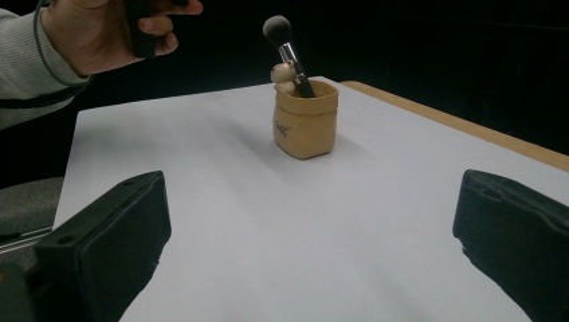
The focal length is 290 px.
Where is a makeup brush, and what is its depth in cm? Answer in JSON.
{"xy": [277, 30], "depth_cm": 34.7}
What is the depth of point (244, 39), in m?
1.050
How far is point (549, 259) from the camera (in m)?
0.060
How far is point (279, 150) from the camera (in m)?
0.373
